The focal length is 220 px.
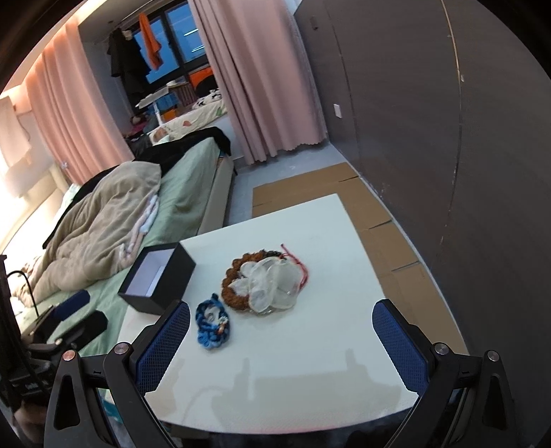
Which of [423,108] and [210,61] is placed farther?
[210,61]

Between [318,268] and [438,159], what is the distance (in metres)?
0.493

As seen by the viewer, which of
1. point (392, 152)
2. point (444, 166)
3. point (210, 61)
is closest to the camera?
point (444, 166)

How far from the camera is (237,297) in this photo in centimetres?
26.9

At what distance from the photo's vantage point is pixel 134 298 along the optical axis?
0.924 feet

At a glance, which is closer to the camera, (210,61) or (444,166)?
(444,166)

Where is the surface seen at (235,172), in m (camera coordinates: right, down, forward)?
(-0.336, -0.429, 1.769)

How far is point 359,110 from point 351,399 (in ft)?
3.605

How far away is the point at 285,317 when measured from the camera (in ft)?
0.819

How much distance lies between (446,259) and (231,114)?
158.2cm

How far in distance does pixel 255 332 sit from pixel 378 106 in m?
0.873

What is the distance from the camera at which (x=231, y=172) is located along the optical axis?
5.158ft

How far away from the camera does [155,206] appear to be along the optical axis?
2.204ft

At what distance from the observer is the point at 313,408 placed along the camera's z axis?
155mm

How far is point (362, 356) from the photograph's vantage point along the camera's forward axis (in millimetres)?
181

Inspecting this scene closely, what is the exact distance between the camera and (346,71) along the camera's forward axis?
836 mm

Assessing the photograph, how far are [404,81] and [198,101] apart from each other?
1.773 meters

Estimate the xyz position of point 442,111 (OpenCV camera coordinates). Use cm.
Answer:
(40.9, -29.0, 36.9)

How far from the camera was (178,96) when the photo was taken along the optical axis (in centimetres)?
200.5

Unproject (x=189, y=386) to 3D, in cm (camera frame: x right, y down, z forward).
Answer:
(-11.0, 20.0, 20.1)

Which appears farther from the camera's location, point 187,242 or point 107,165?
point 107,165

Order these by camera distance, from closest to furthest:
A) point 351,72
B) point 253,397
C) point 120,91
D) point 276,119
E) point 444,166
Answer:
point 253,397, point 444,166, point 351,72, point 276,119, point 120,91

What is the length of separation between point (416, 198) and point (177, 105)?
8.038 ft
